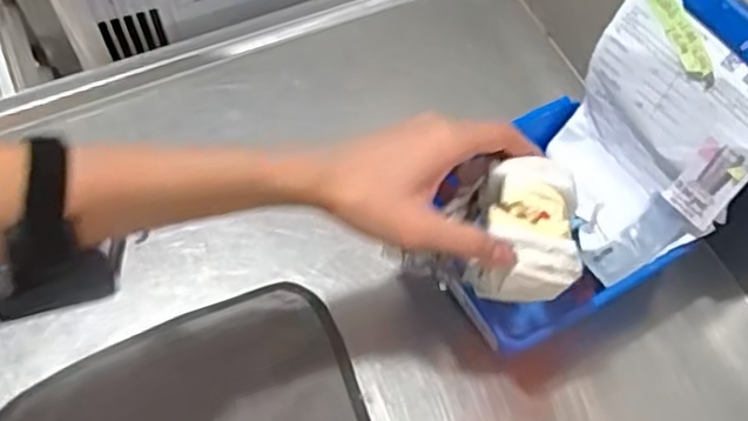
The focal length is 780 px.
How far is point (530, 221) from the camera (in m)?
0.47
